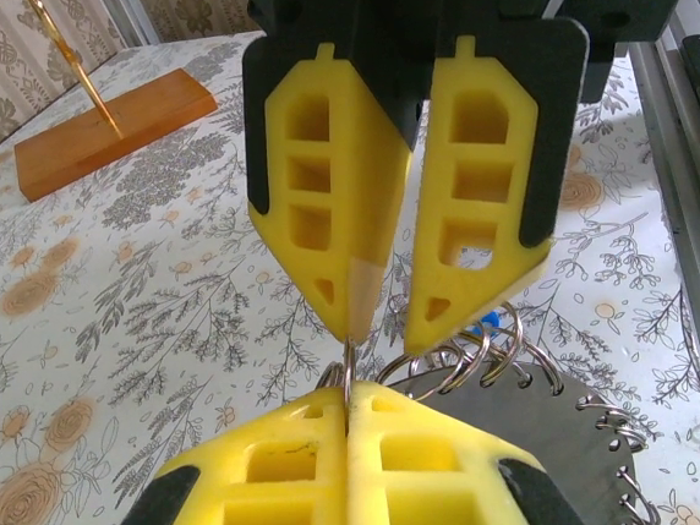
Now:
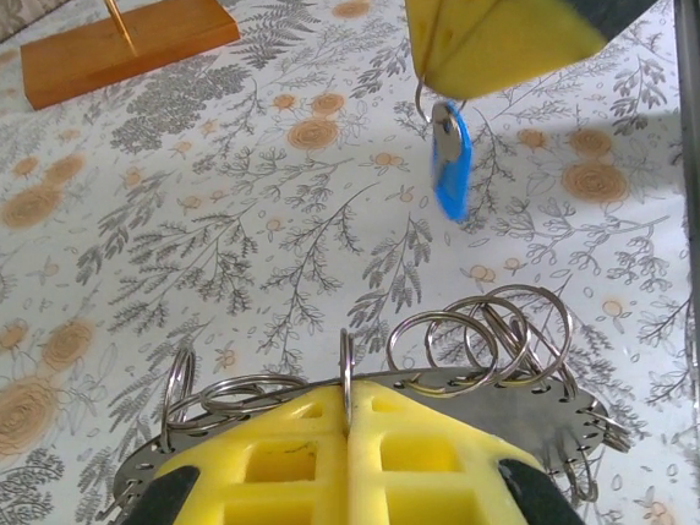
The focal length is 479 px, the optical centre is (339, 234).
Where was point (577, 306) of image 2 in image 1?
[569, 314]
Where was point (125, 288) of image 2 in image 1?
[123, 359]
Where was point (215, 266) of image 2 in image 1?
[210, 325]
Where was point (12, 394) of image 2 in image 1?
[16, 483]
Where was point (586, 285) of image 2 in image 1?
[576, 292]
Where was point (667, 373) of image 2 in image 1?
[670, 368]
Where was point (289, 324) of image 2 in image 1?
[286, 373]
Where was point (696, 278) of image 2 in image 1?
[686, 268]
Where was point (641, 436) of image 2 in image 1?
[654, 437]
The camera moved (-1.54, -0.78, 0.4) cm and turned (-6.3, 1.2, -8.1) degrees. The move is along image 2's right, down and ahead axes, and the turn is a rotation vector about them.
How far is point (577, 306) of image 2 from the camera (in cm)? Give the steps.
In image 1: (569, 314)
Lens distortion: small
With the camera's turn undone = (569, 314) rotated by (6.3, -1.2, 8.1) degrees = (544, 290)
Parallax in x = 544 - 577 = -33 px
Pixels from centre = 544 - 339 = 205 px
Depth = (focal length * move right - pixels from centre * move ahead) / parallax = (479 * (-1.54) - 205 * 0.4) / (-33) = (-737.66 - 82) / (-33) = -819.66 / (-33) = 24.8 cm
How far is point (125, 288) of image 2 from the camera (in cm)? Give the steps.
In image 1: (123, 359)
Lens distortion: small
With the camera's turn undone = (123, 359) rotated by (6.3, -1.2, 8.1) degrees = (103, 273)
Parallax in x = 103 - 125 = -22 px
Pixels from centre = 103 - 339 = -236 px
Depth = (focal length * move right - pixels from centre * move ahead) / parallax = (479 * (-1.54) - (-236) * 0.4) / (-22) = (-737.66 - (-94.4)) / (-22) = -643.26 / (-22) = 29.2 cm
